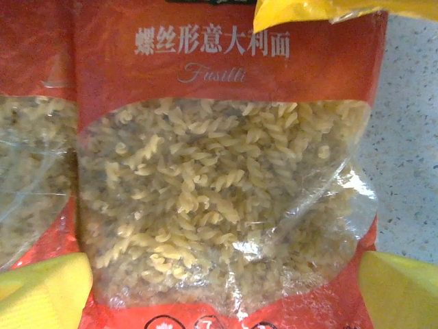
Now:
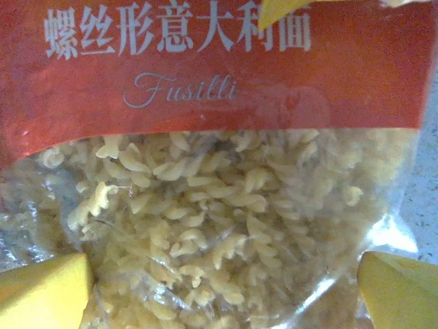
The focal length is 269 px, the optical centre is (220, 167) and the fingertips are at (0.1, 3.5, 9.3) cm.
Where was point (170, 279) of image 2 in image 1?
[191, 204]
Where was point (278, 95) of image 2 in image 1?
[270, 81]
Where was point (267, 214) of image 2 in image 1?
[262, 162]
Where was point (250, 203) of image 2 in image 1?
[248, 150]
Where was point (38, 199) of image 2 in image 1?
[112, 146]
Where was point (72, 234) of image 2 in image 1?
[131, 171]
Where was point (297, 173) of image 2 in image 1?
[283, 132]
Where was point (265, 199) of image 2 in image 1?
[260, 149]
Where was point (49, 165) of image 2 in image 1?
[123, 121]
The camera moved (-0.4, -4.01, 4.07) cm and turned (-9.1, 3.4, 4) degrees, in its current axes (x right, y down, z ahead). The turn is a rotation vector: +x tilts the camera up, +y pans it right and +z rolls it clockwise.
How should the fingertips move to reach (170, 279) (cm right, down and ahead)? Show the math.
Same point in image 1: (191, 204)
Lens distortion: small
Corrected for the turn = (191, 204) rotated by (9.1, -3.4, -4) degrees = (176, 164)
Shift in y = 164 - 279 = -115 px
Pixels from centre = 164 - 167 = -3 px
Depth = (focal length × move down - pixels from centre × move ahead) / shift = (269 × (-4.01) - (-3) × 4.07) / (-115) = (-1078.69 - (-12.21)) / (-115) = -1066.48 / (-115) = 9.3 cm
Right of the camera = (x - centre x) × depth / focal length = (170 - 220) × 9.3 / 269 = -1.7 cm
Down from the camera = (y - centre y) × depth / focal length = (279 - 167) × 9.3 / 269 = 3.9 cm
From the fingertips = (right, down, depth) - fingertips = (-1.7, 3.9, 9.3) - (0.1, 3.5, 9.3) = (-1.8, 0.4, 0.0) cm
Between the fingers? yes
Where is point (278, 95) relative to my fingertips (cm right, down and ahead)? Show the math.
Same point in image 1: (270, 81)
Lens distortion: small
Corrected for the turn = (270, 81) rotated by (9.1, -3.4, -4) degrees = (248, 29)
Shift in y = 29 - 95 = -66 px
Pixels from centre = 29 - 167 = -138 px
Depth = (focal length × move down - pixels from centre × move ahead) / shift = (269 × (-4.01) - (-138) × 4.07) / (-66) = (-1078.69 - (-561.66)) / (-66) = -517.03 / (-66) = 7.8 cm
Right of the camera = (x - centre x) × depth / focal length = (278 - 220) × 7.8 / 269 = 1.7 cm
Down from the camera = (y - centre y) × depth / focal length = (95 - 167) × 7.8 / 269 = -2.1 cm
From the fingertips = (right, down, depth) - fingertips = (1.7, -2.1, 7.8) - (0.1, 3.5, 9.3) = (1.6, -5.6, -1.5) cm
Between the fingers? no
